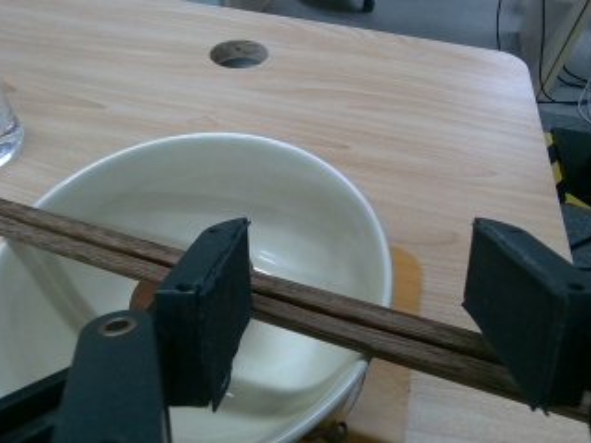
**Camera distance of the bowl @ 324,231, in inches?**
6.4

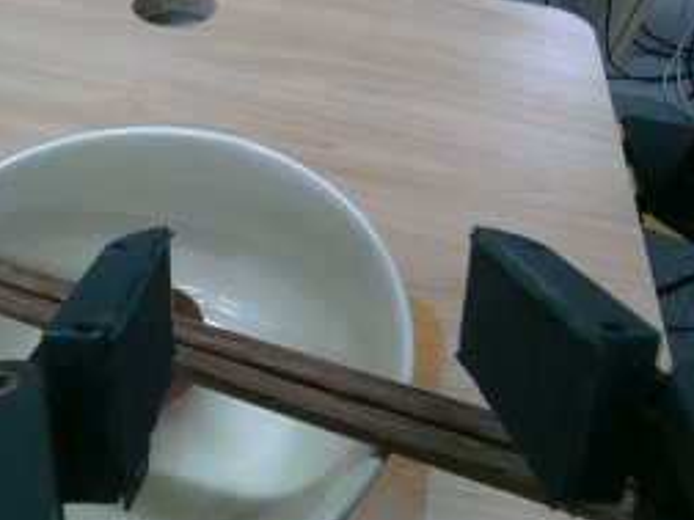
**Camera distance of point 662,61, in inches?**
62.4

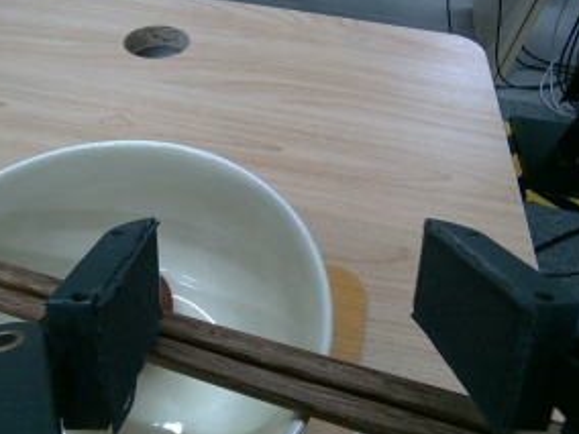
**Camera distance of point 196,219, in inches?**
6.4

